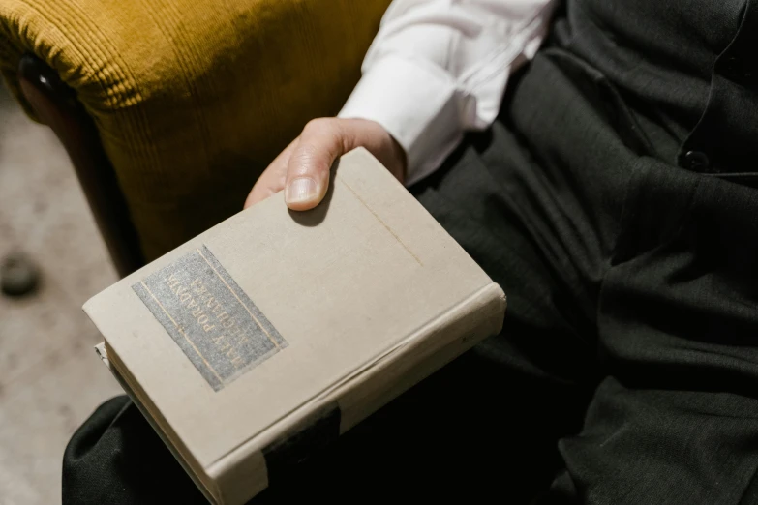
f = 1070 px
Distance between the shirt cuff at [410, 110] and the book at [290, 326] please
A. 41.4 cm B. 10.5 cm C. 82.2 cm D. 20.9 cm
D
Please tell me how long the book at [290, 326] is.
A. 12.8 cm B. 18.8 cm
B
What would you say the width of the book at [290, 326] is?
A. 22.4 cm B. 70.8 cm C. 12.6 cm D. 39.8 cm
C
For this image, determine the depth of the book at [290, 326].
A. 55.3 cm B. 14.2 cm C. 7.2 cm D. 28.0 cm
A
